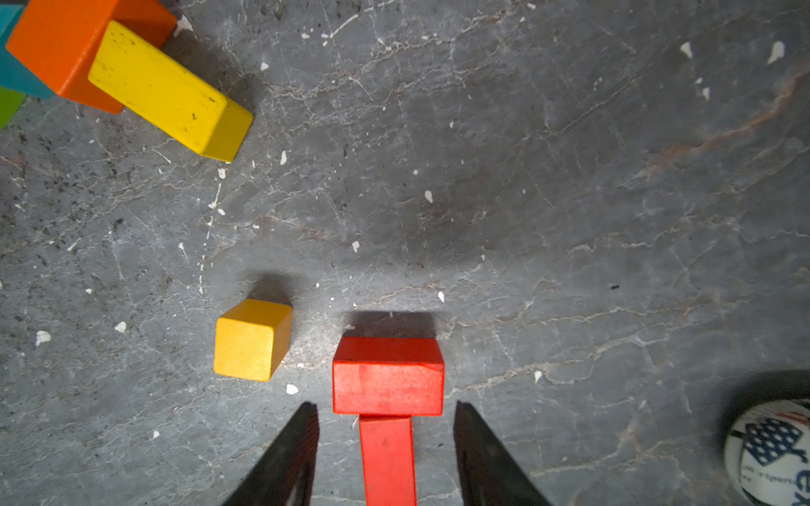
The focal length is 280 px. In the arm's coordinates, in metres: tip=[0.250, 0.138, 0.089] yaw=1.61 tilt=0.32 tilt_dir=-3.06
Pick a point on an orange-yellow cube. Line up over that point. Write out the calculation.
Orange-yellow cube: pixel (251, 346)
Going straight down, the gripper lands at: (397, 321)
Error right in the image ≈ -0.075 m
Error up in the image ≈ -0.002 m
Image right, in the arm's axes = (cos(yaw), sin(yaw)) = (cos(1.61), sin(1.61)) = (-0.039, 0.999)
Image up, in the arm's axes = (-sin(yaw), cos(yaw)) = (-0.999, -0.039)
Move = error right × image right + error up × image up = -0.075 × (-0.039, 0.999) + (-0.002) × (-0.999, -0.039) = (0.005, -0.075) m
Target = tip + move = (0.250, 0.138) + (0.005, -0.075) = (0.255, 0.063) m
Distance to move = √(0.005² + (-0.075)²) = 0.075 m
Already lined up (within 0.02 m)? 0.075 ≥ 0.02, so no
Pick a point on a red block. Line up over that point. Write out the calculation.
Red block: pixel (386, 371)
Going straight down, the gripper lands at: (397, 321)
Error right in the image ≈ -0.006 m
Error up in the image ≈ -0.016 m
Image right, in the arm's axes = (cos(yaw), sin(yaw)) = (cos(1.61), sin(1.61)) = (-0.039, 0.999)
Image up, in the arm's axes = (-sin(yaw), cos(yaw)) = (-0.999, -0.039)
Move = error right × image right + error up × image up = -0.006 × (-0.039, 0.999) + (-0.016) × (-0.999, -0.039) = (0.016, -0.005) m
Target = tip + move = (0.250, 0.138) + (0.016, -0.005) = (0.266, 0.133) m
Distance to move = √(0.016² + (-0.005)²) = 0.017 m
Already lined up (within 0.02 m)? 0.017 < 0.02, so yes
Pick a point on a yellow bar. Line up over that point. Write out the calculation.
Yellow bar: pixel (141, 78)
Going straight down, the gripper lands at: (397, 321)
Error right in the image ≈ -0.115 m
Error up in the image ≈ 0.119 m
Image right, in the arm's axes = (cos(yaw), sin(yaw)) = (cos(1.61), sin(1.61)) = (-0.039, 0.999)
Image up, in the arm's axes = (-sin(yaw), cos(yaw)) = (-0.999, -0.039)
Move = error right × image right + error up × image up = -0.115 × (-0.039, 0.999) + 0.119 × (-0.999, -0.039) = (-0.114, -0.120) m
Target = tip + move = (0.250, 0.138) + (-0.114, -0.120) = (0.136, 0.018) m
Distance to move = √((-0.114)² + (-0.120)²) = 0.166 m
Already lined up (within 0.02 m)? 0.166 ≥ 0.02, so no
